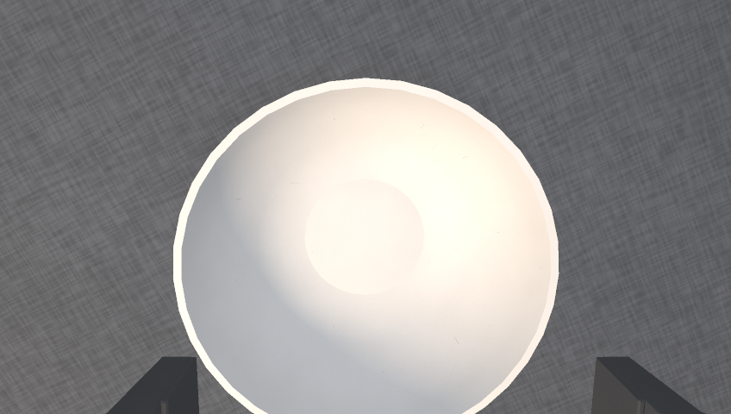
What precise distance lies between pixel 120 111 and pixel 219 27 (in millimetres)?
60

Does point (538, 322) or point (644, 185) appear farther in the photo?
point (644, 185)

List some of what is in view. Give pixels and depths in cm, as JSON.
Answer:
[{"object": "bowl", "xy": [365, 254], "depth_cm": 25.0}]

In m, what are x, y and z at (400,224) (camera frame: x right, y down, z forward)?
(0.016, 0.008, 0.247)

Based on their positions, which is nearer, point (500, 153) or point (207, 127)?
point (500, 153)

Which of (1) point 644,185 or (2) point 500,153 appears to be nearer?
(2) point 500,153

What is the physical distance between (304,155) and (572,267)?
0.464ft

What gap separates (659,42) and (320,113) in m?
0.157

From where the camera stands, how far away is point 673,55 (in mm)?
237

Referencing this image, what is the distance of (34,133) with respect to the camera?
0.785 feet

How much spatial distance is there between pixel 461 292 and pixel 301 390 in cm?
8.4

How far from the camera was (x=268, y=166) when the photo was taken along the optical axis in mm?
222

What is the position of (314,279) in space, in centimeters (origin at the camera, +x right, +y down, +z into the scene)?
(-2.5, 3.5, 25.1)

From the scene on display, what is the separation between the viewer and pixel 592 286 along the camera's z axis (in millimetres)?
260

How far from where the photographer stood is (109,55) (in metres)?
0.233

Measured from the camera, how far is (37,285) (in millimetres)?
254

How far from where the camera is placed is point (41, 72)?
0.234 meters

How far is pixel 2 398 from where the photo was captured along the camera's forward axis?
0.873 ft
